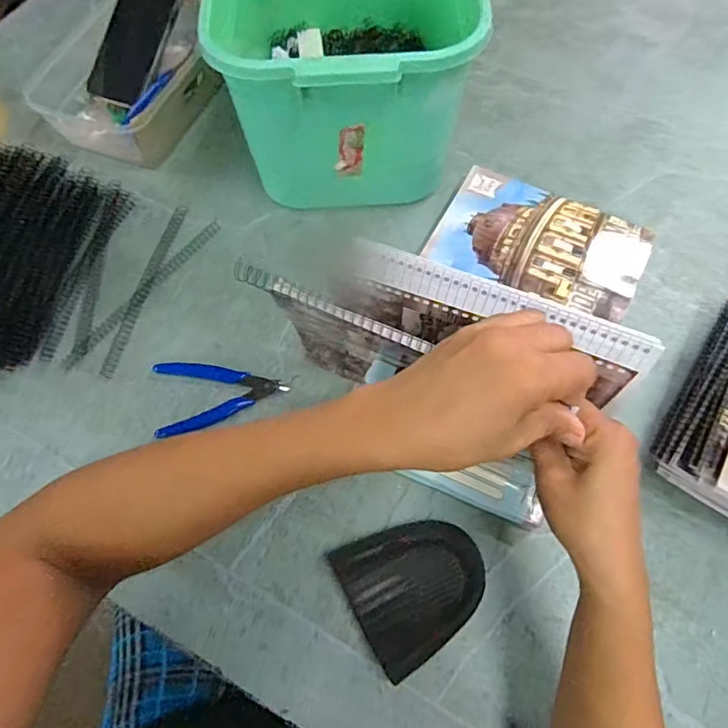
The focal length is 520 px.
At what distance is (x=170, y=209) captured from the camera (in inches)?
22.76

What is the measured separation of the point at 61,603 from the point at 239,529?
19.9cm

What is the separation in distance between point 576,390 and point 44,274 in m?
0.527

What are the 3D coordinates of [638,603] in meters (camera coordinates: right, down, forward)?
(0.151, 0.132, 0.286)

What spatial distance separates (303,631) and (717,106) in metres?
0.724

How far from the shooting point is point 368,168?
1.713 feet

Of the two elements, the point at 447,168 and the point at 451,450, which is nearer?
the point at 451,450

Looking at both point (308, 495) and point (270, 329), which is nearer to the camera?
point (308, 495)

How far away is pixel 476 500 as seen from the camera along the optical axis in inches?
16.84

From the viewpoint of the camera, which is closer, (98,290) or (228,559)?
(228,559)

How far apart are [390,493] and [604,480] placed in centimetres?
20.3

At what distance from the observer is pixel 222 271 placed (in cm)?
54.9

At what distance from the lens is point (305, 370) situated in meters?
0.500

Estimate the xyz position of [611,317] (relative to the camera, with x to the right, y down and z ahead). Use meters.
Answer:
(0.230, -0.043, 0.481)

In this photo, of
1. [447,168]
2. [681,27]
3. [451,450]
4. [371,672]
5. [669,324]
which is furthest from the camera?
[681,27]

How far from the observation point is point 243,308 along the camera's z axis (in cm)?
53.5

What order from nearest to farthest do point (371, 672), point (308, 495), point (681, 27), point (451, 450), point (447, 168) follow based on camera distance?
1. point (451, 450)
2. point (371, 672)
3. point (308, 495)
4. point (447, 168)
5. point (681, 27)

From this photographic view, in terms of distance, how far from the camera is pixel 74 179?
568 millimetres

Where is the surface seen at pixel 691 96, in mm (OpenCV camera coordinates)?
(389, -318, 616)

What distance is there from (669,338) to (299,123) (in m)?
0.399

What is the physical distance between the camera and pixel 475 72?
0.651 meters

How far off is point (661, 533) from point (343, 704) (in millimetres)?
288

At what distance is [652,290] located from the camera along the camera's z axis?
52.5 cm
